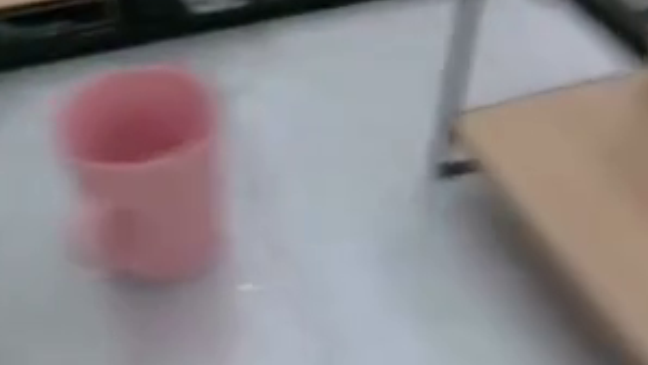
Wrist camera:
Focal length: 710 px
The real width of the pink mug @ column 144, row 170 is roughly 70 mm.
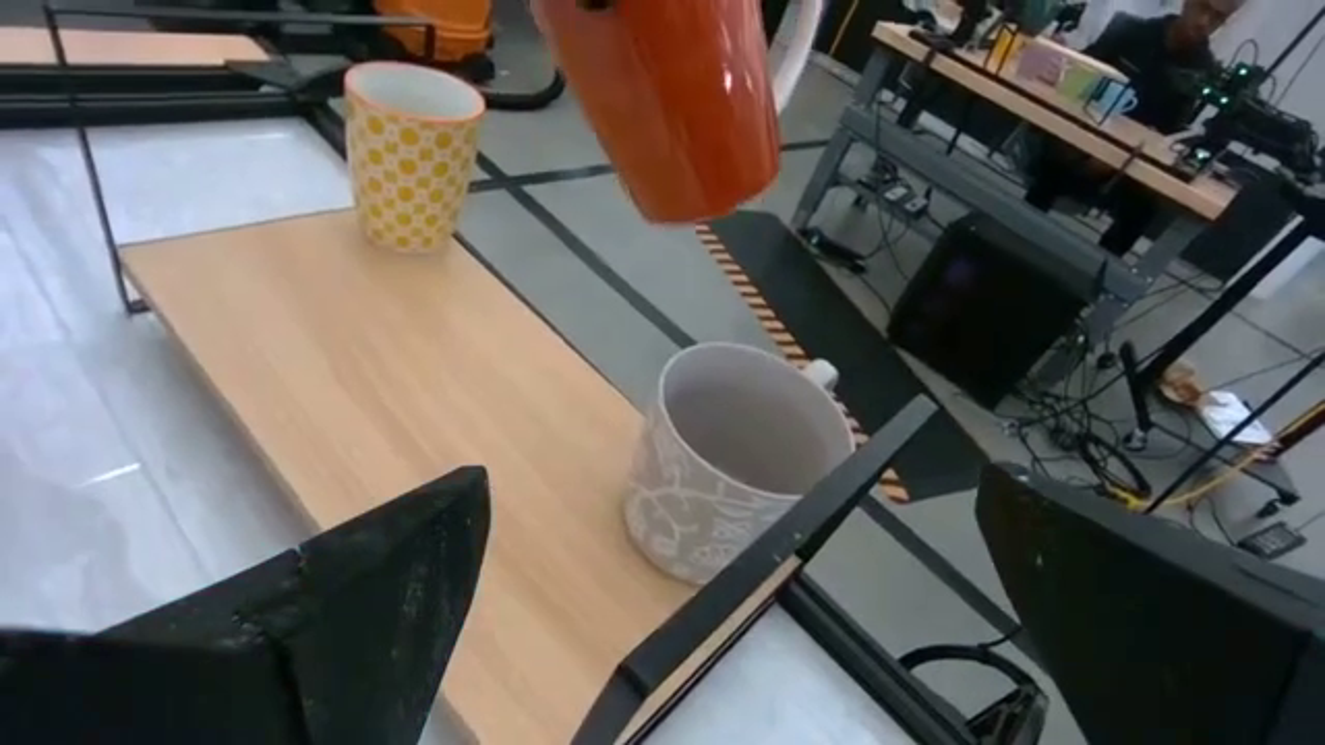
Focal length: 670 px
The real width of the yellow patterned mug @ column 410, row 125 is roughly 77 mm.
